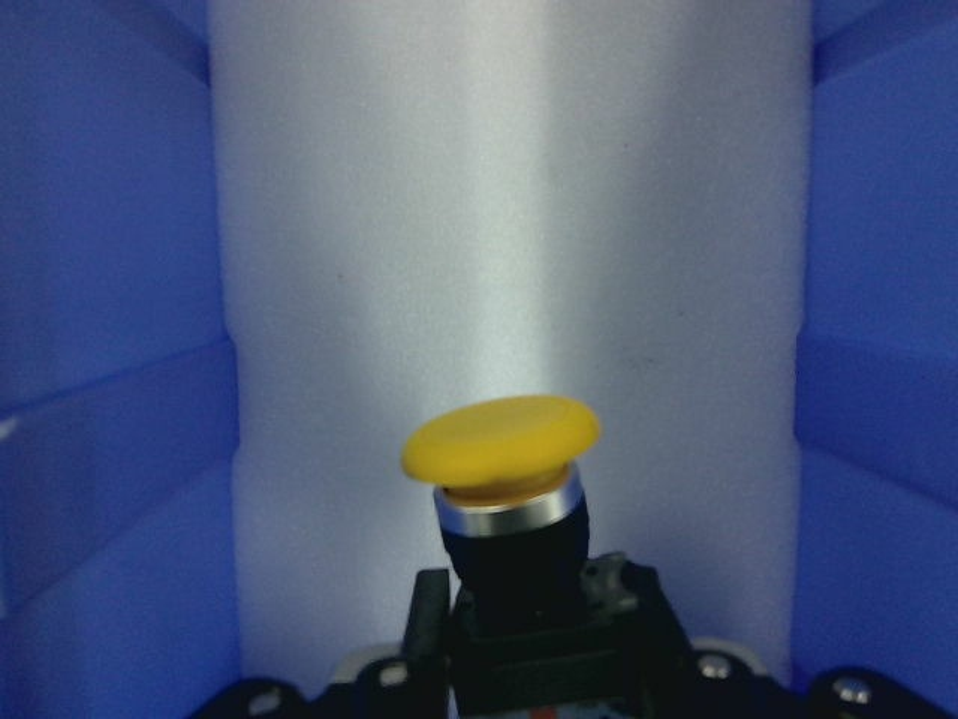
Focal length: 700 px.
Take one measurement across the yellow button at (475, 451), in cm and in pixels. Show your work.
Real size ≈ 4.3 cm
Edge pixels: (403, 466), (599, 427)
Apparent size = √((599 - 403)² + (466 - 427)²) = 200 px
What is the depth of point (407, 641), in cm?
12.3
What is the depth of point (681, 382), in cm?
21.4
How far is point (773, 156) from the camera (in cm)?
20.7
